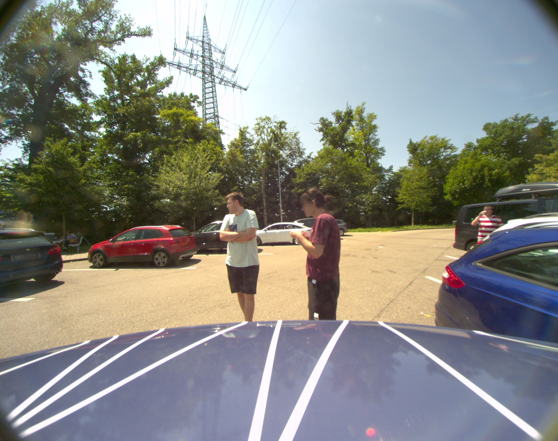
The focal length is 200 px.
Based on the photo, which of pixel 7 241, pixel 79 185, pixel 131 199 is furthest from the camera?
pixel 131 199

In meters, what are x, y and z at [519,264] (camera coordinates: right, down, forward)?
(1.73, 0.30, 1.42)

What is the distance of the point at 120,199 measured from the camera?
21903 millimetres

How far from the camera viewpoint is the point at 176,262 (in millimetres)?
6891

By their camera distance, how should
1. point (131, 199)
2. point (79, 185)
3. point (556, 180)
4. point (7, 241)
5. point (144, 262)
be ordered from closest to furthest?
point (7, 241)
point (144, 262)
point (79, 185)
point (556, 180)
point (131, 199)

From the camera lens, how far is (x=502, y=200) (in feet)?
20.1

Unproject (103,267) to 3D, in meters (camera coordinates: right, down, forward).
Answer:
(-6.40, 1.64, 7.10)

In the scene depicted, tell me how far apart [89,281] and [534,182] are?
27.8m

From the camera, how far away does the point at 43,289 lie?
210 inches

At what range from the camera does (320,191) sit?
27.3 meters

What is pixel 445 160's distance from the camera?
3835 centimetres

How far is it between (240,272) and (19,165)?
29079mm

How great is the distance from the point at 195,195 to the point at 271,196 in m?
13.4

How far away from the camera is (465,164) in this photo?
2633 centimetres

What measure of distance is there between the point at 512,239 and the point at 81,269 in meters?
12.5

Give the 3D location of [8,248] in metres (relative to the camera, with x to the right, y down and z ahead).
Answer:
(-7.76, 0.73, 5.60)

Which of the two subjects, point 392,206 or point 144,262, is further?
point 392,206

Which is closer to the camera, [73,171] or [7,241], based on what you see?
[7,241]

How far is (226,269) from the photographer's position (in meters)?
2.46

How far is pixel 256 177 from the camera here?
28728mm

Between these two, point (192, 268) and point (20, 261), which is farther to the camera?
point (192, 268)

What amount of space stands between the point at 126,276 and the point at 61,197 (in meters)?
10.5

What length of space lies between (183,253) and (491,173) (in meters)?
33.6
